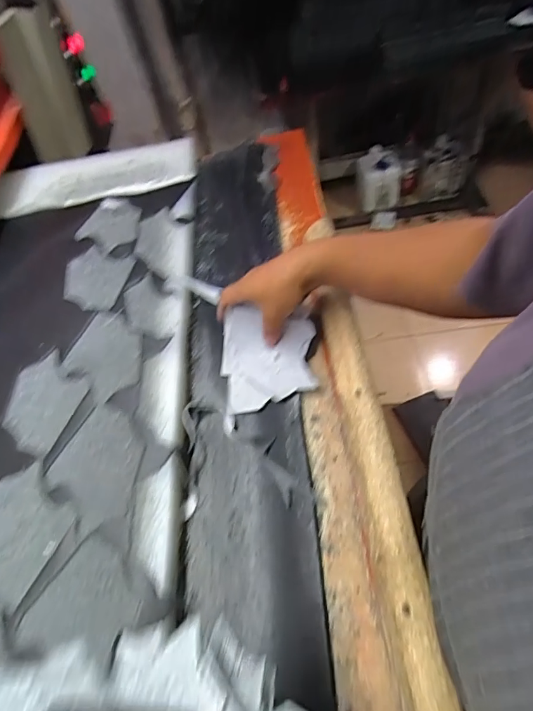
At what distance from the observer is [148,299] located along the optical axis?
614 mm

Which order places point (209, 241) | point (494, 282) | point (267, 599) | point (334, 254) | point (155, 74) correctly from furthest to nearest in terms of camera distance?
1. point (155, 74)
2. point (209, 241)
3. point (334, 254)
4. point (267, 599)
5. point (494, 282)

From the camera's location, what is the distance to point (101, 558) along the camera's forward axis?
43.0cm

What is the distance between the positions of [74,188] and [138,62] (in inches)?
46.53

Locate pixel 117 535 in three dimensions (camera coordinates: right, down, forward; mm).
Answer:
(-148, 178, 438)

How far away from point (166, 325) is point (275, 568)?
1.064 feet

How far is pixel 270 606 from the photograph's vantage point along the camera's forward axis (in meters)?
0.407

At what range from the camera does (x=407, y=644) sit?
1.128 ft

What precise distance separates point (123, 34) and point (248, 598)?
179.0 cm

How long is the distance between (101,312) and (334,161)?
1642 millimetres

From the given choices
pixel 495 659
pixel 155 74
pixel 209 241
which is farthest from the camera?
pixel 155 74

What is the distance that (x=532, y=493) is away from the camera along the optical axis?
20.0 centimetres

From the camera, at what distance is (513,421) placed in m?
0.219

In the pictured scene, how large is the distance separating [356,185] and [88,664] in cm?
207.7

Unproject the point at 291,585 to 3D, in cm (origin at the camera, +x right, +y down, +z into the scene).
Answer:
(2.3, 21.3, 40.9)

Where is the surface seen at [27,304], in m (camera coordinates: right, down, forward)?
(-0.392, -0.084, 0.725)

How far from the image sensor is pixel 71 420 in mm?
527

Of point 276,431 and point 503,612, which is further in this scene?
point 276,431

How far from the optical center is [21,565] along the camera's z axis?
1.419 ft

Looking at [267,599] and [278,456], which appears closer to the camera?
[267,599]

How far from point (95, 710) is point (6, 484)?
12.60 inches

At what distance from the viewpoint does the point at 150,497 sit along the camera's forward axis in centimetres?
46.0

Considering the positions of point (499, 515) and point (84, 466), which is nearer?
point (499, 515)
